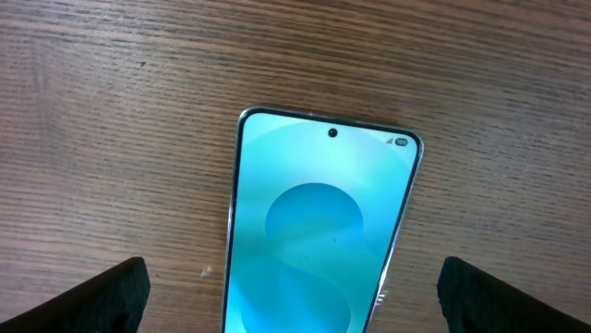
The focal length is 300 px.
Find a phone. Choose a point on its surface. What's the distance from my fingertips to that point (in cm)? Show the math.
Where the fingertips would meet: at (292, 274), depth ≈ 9.5 cm
Phone: at (325, 167), depth ≈ 11.6 cm
Forward = object depth - fingertip depth = 11.6 - 9.5 = 2.1 cm
Right of the fingertips ≈ 1.2 cm
Down from the fingertips ≈ -3.4 cm
Total distance = sqrt(forward^2 + right^2 + down^2) = sqrt(2.1^2 + 1.2^2 + (-3.4)^2) = 4.2 cm
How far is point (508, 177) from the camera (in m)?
0.128
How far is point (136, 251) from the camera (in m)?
0.137
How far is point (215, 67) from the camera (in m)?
0.112
